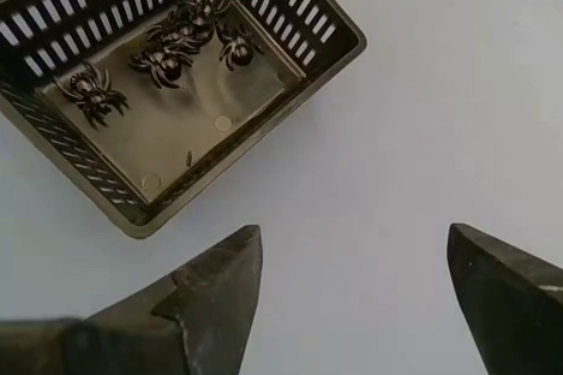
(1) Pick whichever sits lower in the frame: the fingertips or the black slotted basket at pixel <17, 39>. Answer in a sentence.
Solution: The fingertips are lower in the frame.
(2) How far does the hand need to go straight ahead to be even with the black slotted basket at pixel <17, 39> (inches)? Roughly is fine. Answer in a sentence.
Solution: The gripper's remaining advance to be level with the black slotted basket at pixel <17, 39> is 3 inches.
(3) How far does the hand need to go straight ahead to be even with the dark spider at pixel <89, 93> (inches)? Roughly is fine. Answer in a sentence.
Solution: The gripper's remaining advance to be level with the dark spider at pixel <89, 93> is 5 inches.
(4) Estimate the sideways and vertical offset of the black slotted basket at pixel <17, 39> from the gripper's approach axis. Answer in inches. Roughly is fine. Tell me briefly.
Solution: It's 6 inches left and 2 inches up.
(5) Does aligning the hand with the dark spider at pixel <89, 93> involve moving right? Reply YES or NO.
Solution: NO
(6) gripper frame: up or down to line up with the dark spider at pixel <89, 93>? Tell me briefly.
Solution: It's up.
